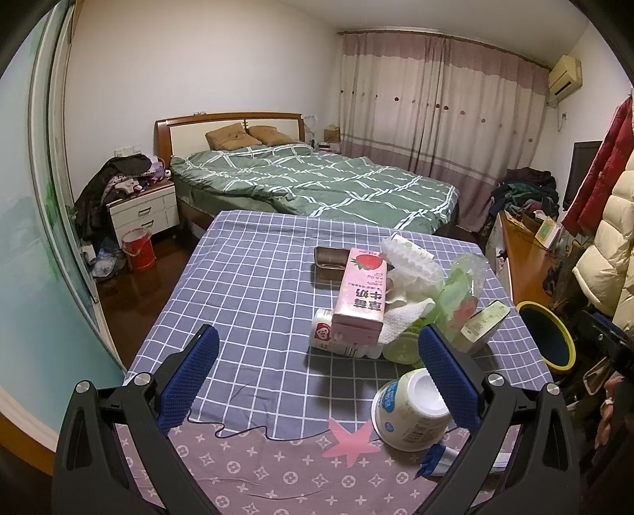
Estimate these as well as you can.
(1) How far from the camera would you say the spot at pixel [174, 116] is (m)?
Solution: About 1.669 meters.
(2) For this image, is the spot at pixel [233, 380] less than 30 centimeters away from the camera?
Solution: Yes.
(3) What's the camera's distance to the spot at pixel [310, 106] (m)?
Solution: About 2.931 meters.
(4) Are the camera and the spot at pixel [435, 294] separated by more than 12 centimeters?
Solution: Yes.
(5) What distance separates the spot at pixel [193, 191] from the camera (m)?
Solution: About 1.535 meters.
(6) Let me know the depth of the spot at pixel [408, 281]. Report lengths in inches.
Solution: About 11.1 inches.
